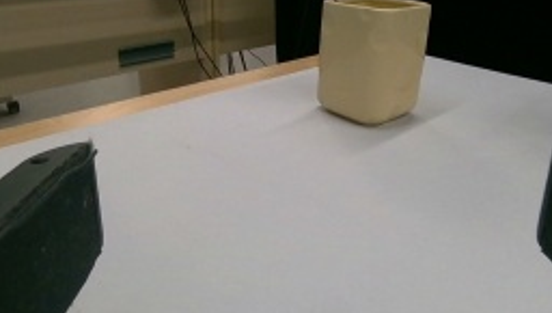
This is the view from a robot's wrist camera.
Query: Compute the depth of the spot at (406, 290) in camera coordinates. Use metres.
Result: Roughly 0.250 m from the viewpoint.
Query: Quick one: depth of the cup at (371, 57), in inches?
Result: The cup at (371, 57) sits about 16.1 in away.
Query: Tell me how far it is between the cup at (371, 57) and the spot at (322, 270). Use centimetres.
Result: Approximately 21.9 cm.
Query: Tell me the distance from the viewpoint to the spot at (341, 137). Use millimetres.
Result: Maybe 422 mm.
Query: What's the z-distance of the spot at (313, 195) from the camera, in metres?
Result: 0.333 m or so.
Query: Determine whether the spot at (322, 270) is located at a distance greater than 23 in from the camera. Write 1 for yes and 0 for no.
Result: 0
